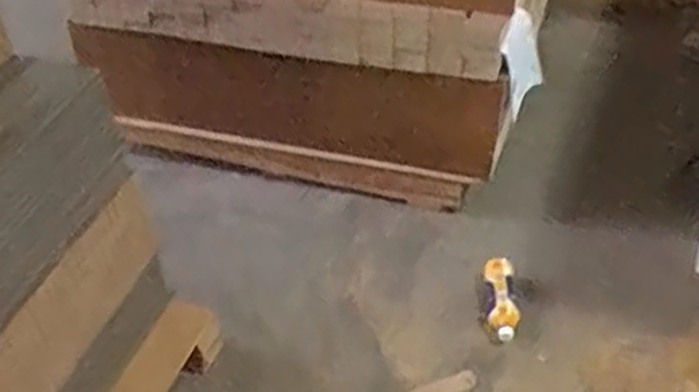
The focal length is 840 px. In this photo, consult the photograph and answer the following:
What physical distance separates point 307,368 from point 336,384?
0.249 ft

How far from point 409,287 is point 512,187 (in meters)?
0.365

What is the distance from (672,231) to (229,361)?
105.0cm

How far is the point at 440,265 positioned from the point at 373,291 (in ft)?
0.576

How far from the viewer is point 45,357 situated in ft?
4.734

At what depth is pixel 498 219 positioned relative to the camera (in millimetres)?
2038

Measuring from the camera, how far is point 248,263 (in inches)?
76.89

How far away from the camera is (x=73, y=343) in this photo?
1484mm

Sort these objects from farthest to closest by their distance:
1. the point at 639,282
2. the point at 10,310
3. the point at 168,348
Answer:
the point at 639,282 > the point at 168,348 > the point at 10,310

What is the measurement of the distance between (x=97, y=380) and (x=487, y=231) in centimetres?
95.7

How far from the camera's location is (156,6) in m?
1.741

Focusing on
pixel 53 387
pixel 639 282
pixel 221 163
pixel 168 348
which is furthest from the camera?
pixel 221 163

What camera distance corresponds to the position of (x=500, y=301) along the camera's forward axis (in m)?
1.815

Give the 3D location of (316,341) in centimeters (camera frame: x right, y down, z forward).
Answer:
(-7.3, 32.5, 186.1)

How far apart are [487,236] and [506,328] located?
11.27 inches

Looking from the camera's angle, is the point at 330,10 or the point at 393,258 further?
the point at 393,258

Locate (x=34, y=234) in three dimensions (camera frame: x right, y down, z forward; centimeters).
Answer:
(-52.4, 6.4, 136.0)

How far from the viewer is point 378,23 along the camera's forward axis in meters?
1.641

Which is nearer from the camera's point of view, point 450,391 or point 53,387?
point 53,387

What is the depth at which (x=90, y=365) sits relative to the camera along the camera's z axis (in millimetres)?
1646

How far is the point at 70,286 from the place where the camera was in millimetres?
1398

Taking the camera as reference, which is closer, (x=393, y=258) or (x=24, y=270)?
(x=24, y=270)

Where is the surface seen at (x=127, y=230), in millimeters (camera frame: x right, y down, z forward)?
(-390, 60, 1447)
